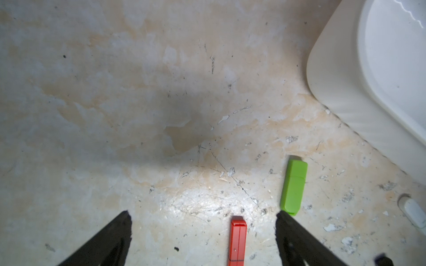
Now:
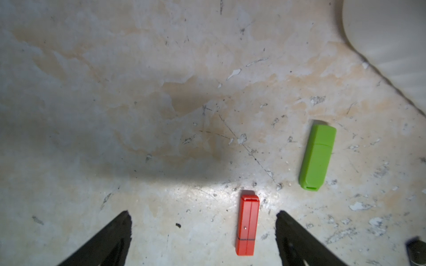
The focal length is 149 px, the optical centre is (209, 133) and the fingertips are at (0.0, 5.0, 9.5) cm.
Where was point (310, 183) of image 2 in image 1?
[289, 209]
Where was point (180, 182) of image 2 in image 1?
[179, 210]
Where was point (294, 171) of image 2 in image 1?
[275, 198]
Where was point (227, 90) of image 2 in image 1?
[218, 132]
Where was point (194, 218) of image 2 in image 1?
[191, 242]
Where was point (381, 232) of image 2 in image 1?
[352, 250]
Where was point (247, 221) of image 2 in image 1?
[237, 244]
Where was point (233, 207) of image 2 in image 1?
[225, 231]
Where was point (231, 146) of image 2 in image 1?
[221, 178]
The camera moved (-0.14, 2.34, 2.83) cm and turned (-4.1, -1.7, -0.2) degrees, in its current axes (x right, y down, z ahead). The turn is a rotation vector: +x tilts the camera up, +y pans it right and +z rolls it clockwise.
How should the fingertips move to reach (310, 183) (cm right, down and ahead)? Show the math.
In image 1: (289, 209)
Lens distortion: small
Without the rotation = (289, 209) rotated by (4.1, 1.7, 0.2) degrees = (292, 197)
Parallax in x = 292 − 310 = -18 px
Pixels from centre = 292 − 209 = 83 px
Depth = (focal length × move right − pixels from centre × move ahead) / parallax = (149 × (-0.14) − 83 × 2.83) / (-18) = (-20.86 − 234.89) / (-18) = -255.75 / (-18) = 14.2 cm
Right of the camera ≈ 9.7 cm
Down from the camera ≈ 4.5 cm
From the fingertips = (right, down, depth) − fingertips = (9.7, 4.5, 14.2) − (0.0, 5.0, 9.5) = (9.7, -0.5, 4.7) cm
Between the fingers? no
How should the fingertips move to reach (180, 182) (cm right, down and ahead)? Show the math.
In image 1: (179, 210)
Lens distortion: small, but non-square pixels can throw off triangulation
Depth ≈ 13.9 cm
Right of the camera ≈ -2.7 cm
Down from the camera ≈ 4.3 cm
From the fingertips = (right, down, depth) − fingertips = (-2.7, 4.3, 13.9) − (0.0, 5.0, 9.5) = (-2.7, -0.7, 4.4) cm
Between the fingers? no
